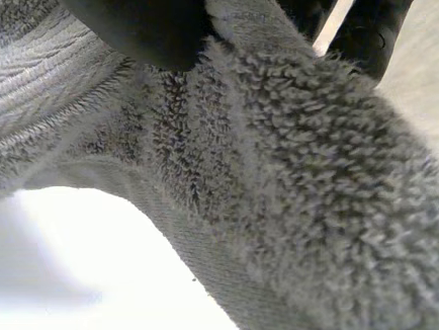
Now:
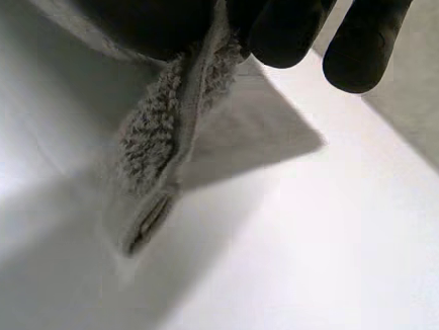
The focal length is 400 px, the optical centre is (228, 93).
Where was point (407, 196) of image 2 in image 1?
out of view
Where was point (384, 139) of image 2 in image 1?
out of view
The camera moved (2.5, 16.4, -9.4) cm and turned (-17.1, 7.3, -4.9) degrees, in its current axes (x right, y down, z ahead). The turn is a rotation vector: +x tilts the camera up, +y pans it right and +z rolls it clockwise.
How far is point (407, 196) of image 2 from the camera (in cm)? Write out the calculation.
In image 1: out of view, so can't triangulate
Depth ≈ 54.9 cm
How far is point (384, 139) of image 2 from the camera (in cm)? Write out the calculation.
In image 1: out of view, so can't triangulate
Depth ≈ 62.0 cm
